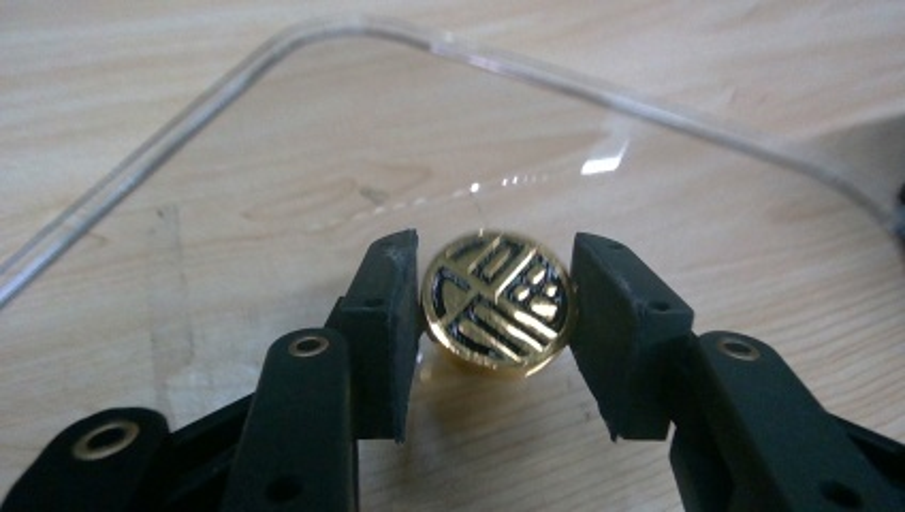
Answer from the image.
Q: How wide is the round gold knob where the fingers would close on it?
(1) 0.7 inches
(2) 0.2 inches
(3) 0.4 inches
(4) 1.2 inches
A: 4
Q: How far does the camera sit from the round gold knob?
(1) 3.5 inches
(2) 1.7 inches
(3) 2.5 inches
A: 1
